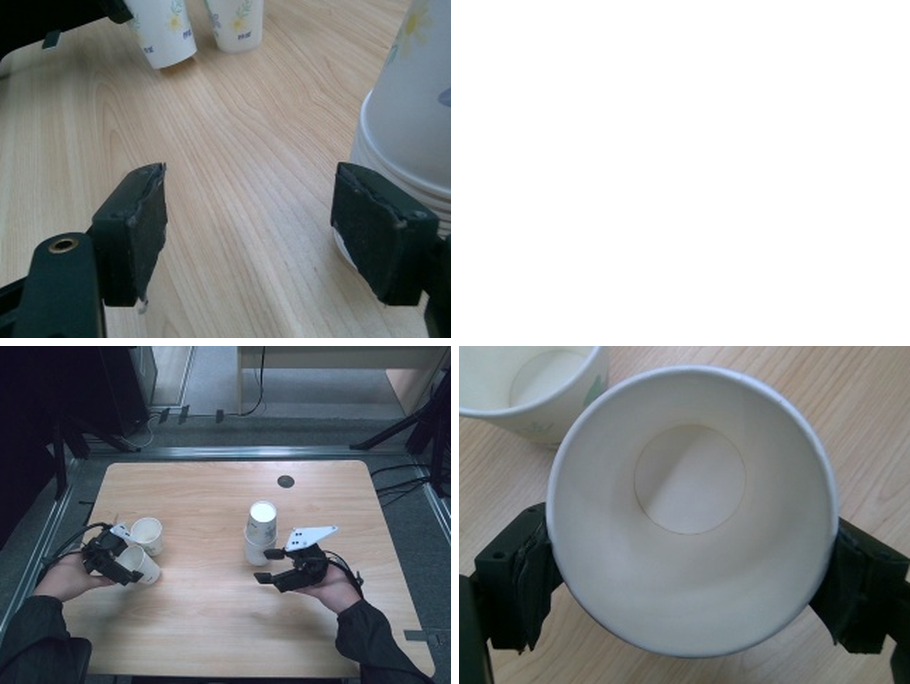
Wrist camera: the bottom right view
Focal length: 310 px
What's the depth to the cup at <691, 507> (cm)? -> 14.2 cm
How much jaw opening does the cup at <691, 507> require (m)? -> 0.074 m
